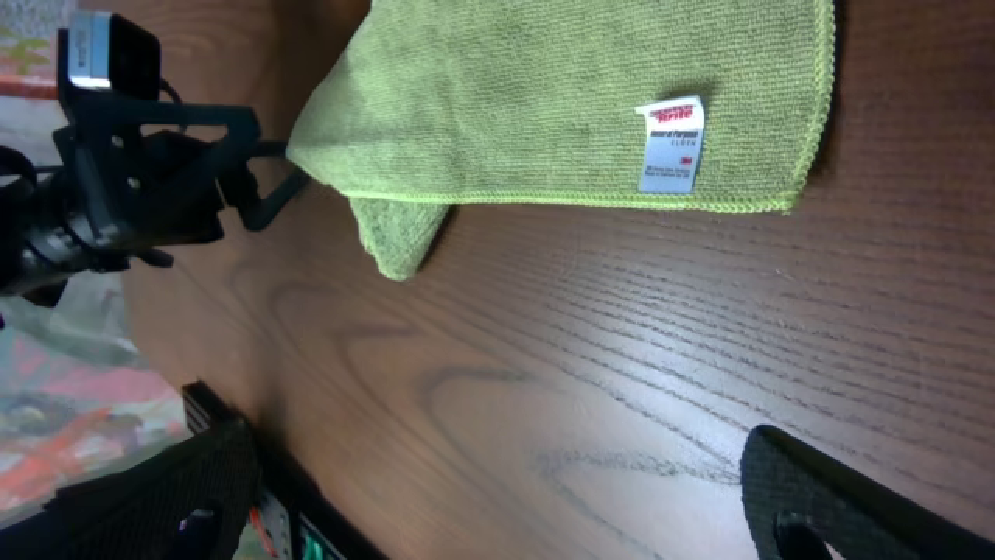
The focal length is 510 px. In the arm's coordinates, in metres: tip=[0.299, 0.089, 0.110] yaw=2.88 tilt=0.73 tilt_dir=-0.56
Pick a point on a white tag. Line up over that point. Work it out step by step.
White tag: pixel (675, 115)
Where the gripper would land: (711, 317)
Error right in the picture: about -0.017 m
Error up in the picture: about 0.071 m
Picture right, in the arm's axes = (cos(yaw), sin(yaw)) = (cos(2.88), sin(2.88)) = (-0.966, 0.259)
Picture up, in the arm's axes = (-sin(yaw), cos(yaw)) = (-0.259, -0.966)
Move = error right * picture right + error up * picture up = -0.017 * (-0.966, 0.259) + 0.071 * (-0.259, -0.966) = (-0.002, -0.073) m
Target = tip + move = (0.299, 0.089) + (-0.002, -0.073) = (0.297, 0.016) m
Length of the move = sqrt((-0.002)^2 + (-0.073)^2) = 0.073 m
Already lined up (within 0.02 m)? 0.073 >= 0.02, so no
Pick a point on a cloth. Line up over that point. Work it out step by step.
Cloth: pixel (474, 101)
Where the gripper would land: (711, 317)
Error right in the picture: about -0.111 m
Error up in the picture: about 0.081 m
Picture right, in the arm's axes = (cos(yaw), sin(yaw)) = (cos(2.88), sin(2.88)) = (-0.966, 0.259)
Picture up, in the arm's axes = (-sin(yaw), cos(yaw)) = (-0.259, -0.966)
Move = error right * picture right + error up * picture up = -0.111 * (-0.966, 0.259) + 0.081 * (-0.259, -0.966) = (0.086, -0.107) m
Target = tip + move = (0.299, 0.089) + (0.086, -0.107) = (0.385, -0.018) m
Length of the move = sqrt(0.086^2 + (-0.107)^2) = 0.137 m
Already lined up (within 0.02 m)? 0.137 >= 0.02, so no
